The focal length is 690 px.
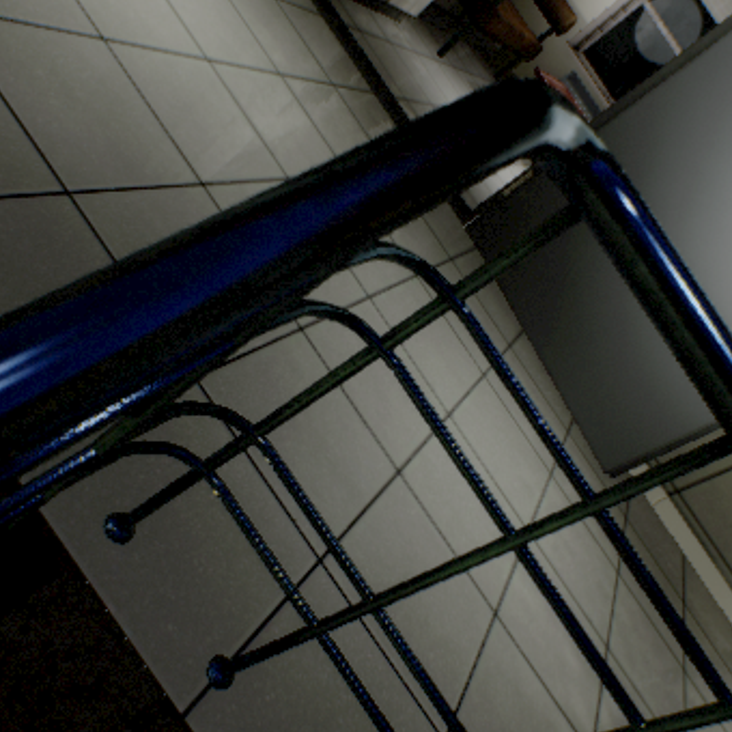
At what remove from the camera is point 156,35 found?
2.24m

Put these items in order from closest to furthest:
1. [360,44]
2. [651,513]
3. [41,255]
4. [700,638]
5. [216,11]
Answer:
1. [41,255]
2. [216,11]
3. [700,638]
4. [651,513]
5. [360,44]

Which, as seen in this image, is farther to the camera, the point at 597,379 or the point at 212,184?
the point at 597,379

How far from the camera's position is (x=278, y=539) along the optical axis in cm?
149

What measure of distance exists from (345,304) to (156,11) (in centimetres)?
117

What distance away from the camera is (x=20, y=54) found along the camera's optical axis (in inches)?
66.2

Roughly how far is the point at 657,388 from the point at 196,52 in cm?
238

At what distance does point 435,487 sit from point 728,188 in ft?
6.47

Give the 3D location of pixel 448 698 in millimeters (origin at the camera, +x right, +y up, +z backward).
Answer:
(200, -801, -1640)

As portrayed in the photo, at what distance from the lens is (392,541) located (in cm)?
180

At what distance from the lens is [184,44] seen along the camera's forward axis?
2360 millimetres

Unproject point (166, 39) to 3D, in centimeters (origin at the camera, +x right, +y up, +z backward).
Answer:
(-65, 107, -228)

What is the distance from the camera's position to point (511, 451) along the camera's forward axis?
2.68 metres

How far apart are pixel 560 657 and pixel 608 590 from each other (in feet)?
2.12

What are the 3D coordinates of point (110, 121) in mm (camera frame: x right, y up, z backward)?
(-666, 637, -1817)

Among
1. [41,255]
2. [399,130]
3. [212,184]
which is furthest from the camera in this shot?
[212,184]

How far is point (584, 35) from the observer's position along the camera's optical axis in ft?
25.2

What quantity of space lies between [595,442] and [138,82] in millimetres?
2495

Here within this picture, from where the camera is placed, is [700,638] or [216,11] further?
[700,638]

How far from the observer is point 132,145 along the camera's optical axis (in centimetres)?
183

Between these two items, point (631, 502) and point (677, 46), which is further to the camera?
point (677, 46)

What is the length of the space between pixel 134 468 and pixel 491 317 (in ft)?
7.60

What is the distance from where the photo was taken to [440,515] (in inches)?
80.3
